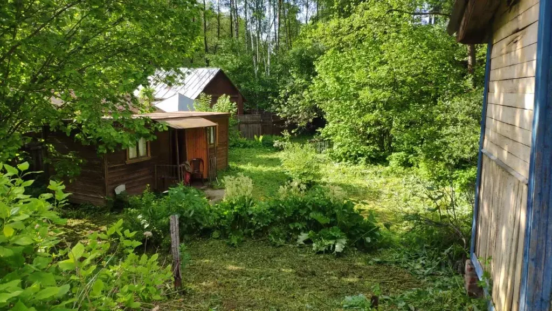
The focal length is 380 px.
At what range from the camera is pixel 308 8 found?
4141cm

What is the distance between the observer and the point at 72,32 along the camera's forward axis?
6.72m

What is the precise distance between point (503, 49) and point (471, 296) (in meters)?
2.74

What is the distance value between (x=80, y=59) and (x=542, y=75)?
20.9 ft

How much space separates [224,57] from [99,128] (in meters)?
26.5

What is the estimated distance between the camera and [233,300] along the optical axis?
4766mm

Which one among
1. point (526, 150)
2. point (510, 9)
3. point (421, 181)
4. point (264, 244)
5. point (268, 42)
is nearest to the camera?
point (526, 150)

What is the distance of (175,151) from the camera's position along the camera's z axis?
12.3m

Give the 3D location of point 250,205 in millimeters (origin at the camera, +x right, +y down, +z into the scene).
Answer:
(-504, 991, 7457)

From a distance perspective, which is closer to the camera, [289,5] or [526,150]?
[526,150]

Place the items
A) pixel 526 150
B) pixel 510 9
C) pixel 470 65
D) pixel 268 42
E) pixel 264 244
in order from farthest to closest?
1. pixel 268 42
2. pixel 470 65
3. pixel 264 244
4. pixel 510 9
5. pixel 526 150

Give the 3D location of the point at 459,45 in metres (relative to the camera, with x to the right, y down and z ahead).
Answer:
(6.32, -3.79, 13.09)

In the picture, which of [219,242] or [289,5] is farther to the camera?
[289,5]

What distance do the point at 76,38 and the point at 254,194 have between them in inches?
248

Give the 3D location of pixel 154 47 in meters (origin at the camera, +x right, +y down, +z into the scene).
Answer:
(-2.28, -2.03, 7.11)

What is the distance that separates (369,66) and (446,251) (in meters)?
10.4

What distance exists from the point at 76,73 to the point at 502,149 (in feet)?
19.5

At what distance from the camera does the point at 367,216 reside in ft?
22.8

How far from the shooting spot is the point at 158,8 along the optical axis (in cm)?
704

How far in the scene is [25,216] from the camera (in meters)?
1.68

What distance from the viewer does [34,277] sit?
1729 mm

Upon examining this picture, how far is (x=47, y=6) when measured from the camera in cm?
584

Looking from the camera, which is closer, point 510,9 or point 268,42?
point 510,9
